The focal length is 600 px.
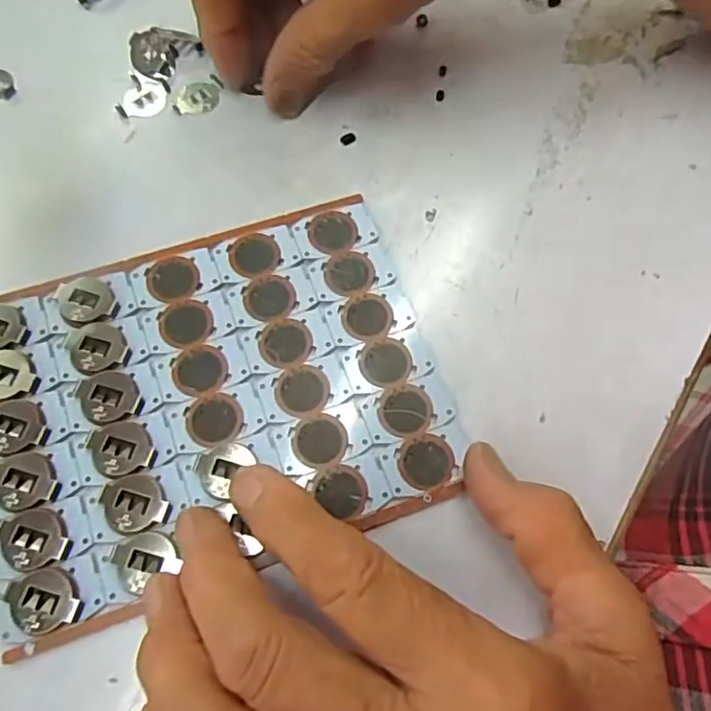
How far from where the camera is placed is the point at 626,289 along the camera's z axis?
0.742ft

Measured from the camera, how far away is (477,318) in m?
0.22

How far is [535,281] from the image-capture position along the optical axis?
0.23m

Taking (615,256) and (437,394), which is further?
(615,256)

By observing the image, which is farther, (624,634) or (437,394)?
(437,394)

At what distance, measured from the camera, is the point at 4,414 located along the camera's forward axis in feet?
0.63

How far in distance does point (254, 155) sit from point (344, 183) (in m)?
0.04

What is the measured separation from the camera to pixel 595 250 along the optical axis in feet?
0.76

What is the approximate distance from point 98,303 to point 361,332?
0.299 feet

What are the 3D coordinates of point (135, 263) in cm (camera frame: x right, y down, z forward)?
(-7.9, -3.3, 21.7)

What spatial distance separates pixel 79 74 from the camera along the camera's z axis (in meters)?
0.25

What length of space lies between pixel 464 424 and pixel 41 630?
140 millimetres

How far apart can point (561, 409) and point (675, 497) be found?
54 millimetres

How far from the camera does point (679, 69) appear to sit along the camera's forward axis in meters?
0.27

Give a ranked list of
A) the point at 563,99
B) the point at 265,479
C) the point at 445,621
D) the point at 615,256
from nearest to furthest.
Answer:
the point at 445,621 → the point at 265,479 → the point at 615,256 → the point at 563,99

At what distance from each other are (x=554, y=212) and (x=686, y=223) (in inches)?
2.04

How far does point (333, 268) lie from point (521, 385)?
79 mm

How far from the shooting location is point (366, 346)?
21.0 cm

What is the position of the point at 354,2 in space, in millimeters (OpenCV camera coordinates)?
(0, -118, 202)

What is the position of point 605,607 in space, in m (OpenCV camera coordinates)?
(0.067, 0.067, 0.161)

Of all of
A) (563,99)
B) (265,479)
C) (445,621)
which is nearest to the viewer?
(445,621)

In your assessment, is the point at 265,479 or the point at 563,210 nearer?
the point at 265,479

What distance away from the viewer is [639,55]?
0.27 meters
